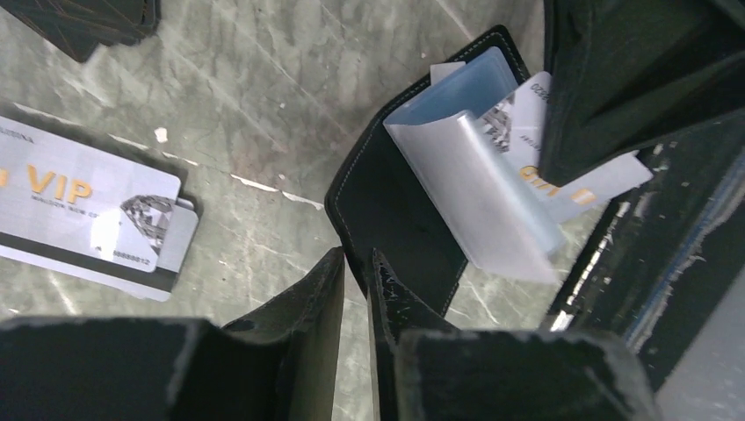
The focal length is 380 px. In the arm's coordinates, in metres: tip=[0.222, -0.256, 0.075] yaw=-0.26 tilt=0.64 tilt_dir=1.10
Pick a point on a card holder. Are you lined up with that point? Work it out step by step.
Card holder: at (381, 210)
Going straight down, the gripper lands at: (352, 246)
Error right in the picture ≈ 0.015 m
Error up in the picture ≈ 0.011 m
Picture right, in the arm's axes = (cos(yaw), sin(yaw)) = (cos(-0.26), sin(-0.26)) = (0.966, -0.257)
Picture up, in the arm's axes = (-sin(yaw), cos(yaw)) = (0.257, 0.966)
Move = error right * picture right + error up * picture up = 0.015 * (0.966, -0.257) + 0.011 * (0.257, 0.966) = (0.017, 0.007) m
New position = tip + move = (0.222, -0.256) + (0.017, 0.007) = (0.239, -0.249) m
Length of the move = sqrt(0.017^2 + 0.007^2) = 0.018 m
Lined up (within 0.02 m)? 0.018 < 0.02, so yes
